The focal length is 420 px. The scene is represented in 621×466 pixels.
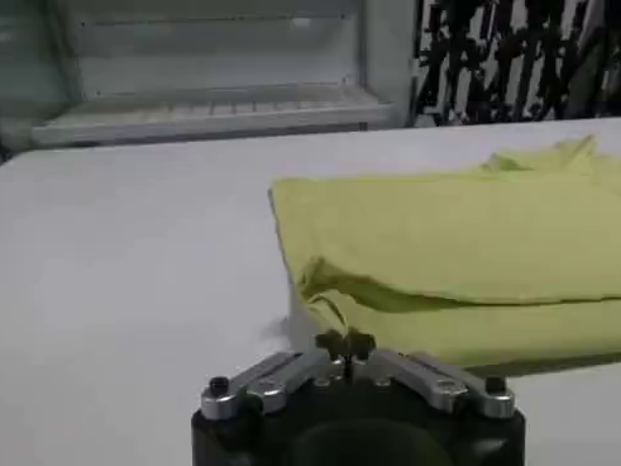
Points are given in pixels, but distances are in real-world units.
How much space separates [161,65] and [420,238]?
1.238m

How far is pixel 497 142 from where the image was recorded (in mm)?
607

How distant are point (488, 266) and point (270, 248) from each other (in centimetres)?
17.8

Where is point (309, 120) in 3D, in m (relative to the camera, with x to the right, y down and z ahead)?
(-0.003, -0.293, 1.100)

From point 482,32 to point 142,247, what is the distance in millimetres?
1105

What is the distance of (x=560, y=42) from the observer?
138.9cm

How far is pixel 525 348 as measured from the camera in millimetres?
243

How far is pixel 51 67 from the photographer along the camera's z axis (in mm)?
1196

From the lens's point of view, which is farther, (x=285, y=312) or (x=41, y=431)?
(x=285, y=312)

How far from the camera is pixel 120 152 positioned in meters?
0.611

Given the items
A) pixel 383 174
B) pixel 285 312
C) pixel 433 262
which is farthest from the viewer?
pixel 383 174

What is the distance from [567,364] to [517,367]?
0.100 feet

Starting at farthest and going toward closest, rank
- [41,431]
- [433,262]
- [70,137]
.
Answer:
[70,137] → [433,262] → [41,431]

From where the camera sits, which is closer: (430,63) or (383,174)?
(383,174)

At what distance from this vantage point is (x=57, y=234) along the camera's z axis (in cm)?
39.4

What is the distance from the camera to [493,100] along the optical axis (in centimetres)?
128.3

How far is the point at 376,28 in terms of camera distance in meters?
1.218

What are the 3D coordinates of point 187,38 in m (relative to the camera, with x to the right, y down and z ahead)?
(-0.379, -0.601, 1.302)

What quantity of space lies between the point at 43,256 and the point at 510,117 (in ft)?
4.402

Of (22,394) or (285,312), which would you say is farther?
(285,312)

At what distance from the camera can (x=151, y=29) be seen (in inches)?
50.21

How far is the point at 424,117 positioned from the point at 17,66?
115.5cm

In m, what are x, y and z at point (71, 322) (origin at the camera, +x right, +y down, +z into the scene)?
(-0.160, 0.060, 0.281)
